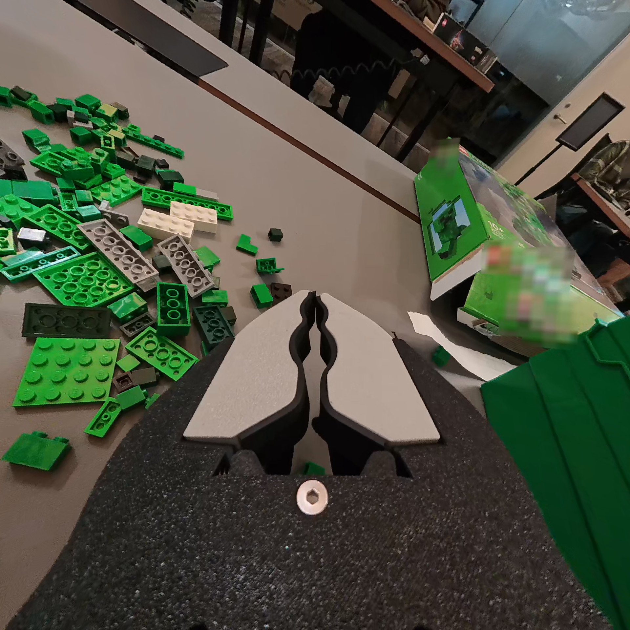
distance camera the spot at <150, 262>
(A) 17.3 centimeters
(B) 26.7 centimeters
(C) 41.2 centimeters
A
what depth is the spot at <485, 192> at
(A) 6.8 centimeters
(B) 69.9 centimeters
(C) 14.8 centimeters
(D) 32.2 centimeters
D
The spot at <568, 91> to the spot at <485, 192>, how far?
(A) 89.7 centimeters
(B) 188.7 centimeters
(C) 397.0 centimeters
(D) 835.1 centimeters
C
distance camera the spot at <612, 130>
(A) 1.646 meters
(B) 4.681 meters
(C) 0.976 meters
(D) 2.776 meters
D
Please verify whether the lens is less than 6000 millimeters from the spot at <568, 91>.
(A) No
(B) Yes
B
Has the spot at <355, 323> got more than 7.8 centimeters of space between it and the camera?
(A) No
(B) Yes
B
